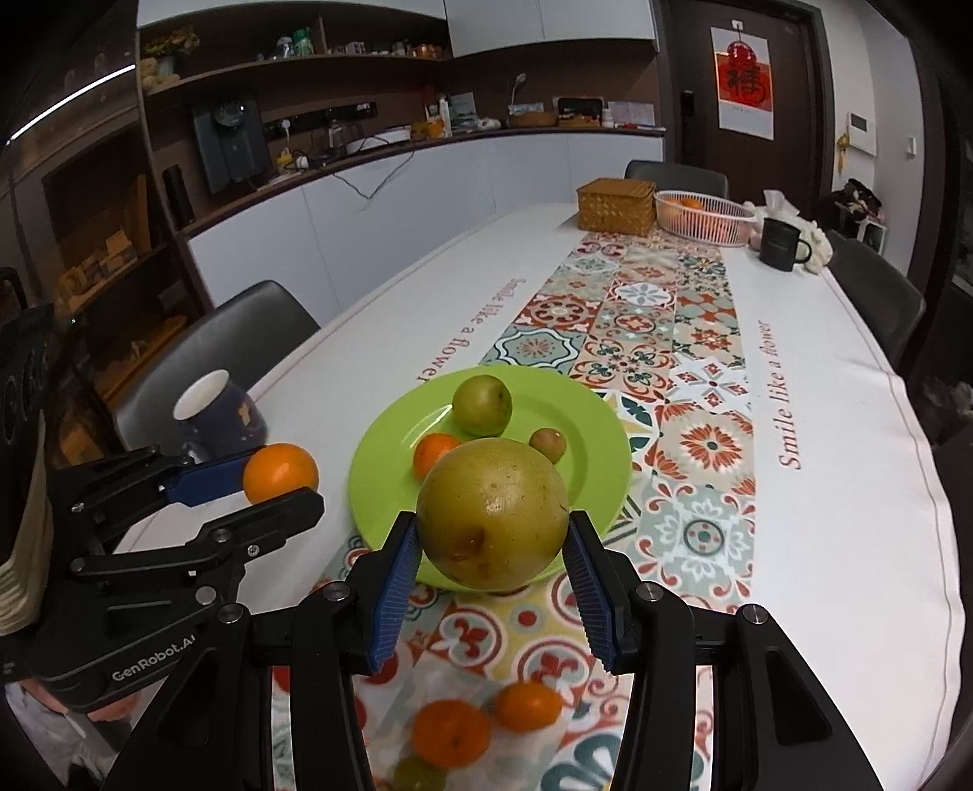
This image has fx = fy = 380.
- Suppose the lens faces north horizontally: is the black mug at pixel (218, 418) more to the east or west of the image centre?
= west
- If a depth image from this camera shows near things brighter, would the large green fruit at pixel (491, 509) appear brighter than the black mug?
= yes
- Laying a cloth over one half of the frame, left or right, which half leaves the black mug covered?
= left
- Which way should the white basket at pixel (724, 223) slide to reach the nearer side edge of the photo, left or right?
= right
